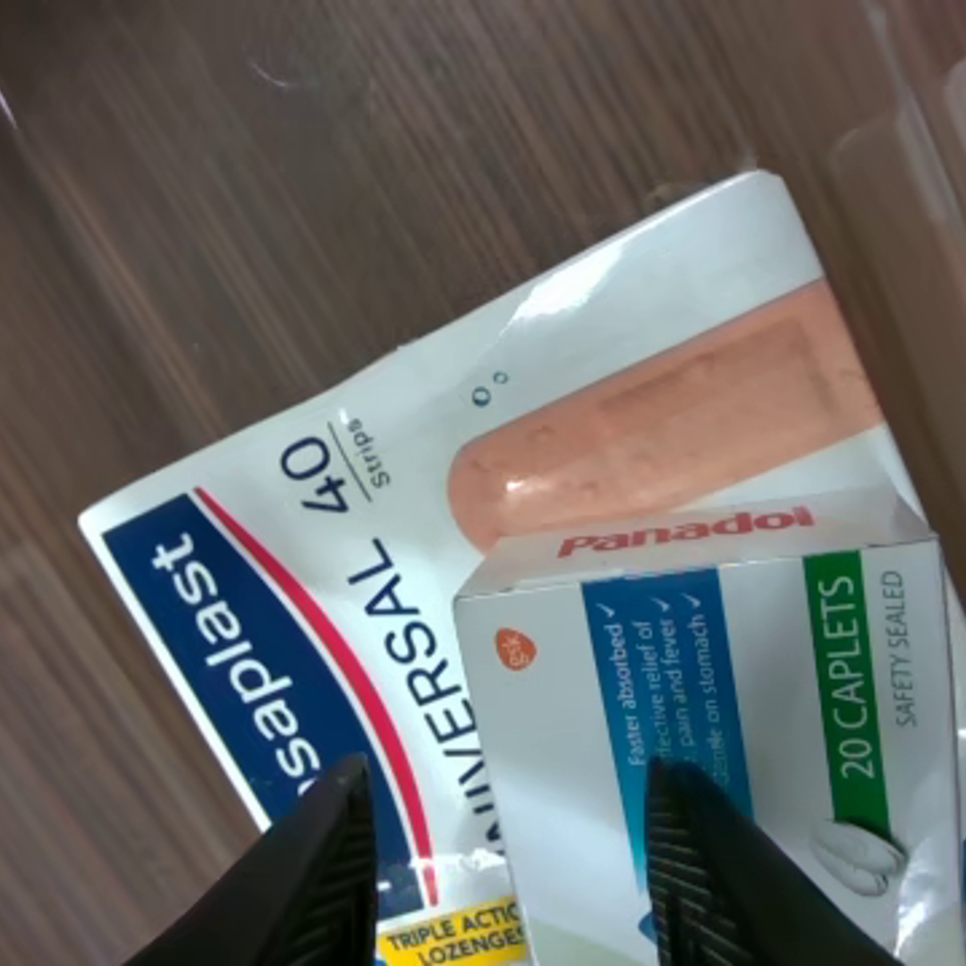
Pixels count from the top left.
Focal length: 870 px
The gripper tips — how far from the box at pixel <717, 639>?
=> 2.9 cm
